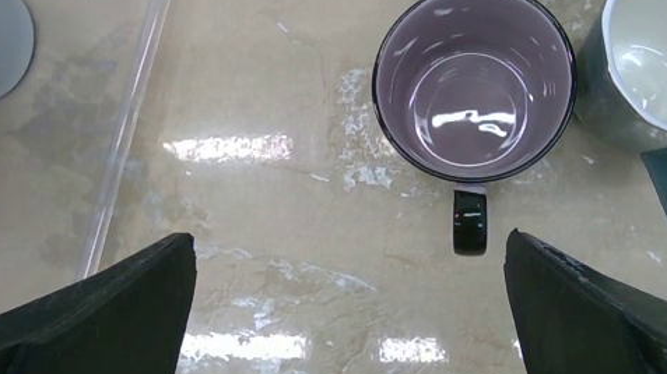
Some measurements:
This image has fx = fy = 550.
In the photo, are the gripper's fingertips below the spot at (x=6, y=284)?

No.

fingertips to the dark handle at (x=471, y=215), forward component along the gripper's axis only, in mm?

65 mm.

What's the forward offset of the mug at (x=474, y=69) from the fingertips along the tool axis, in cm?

16.9 cm.

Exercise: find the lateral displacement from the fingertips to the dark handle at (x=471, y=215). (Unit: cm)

5.5 cm right.

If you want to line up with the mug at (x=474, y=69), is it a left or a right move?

Right.

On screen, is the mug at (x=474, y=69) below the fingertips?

No.

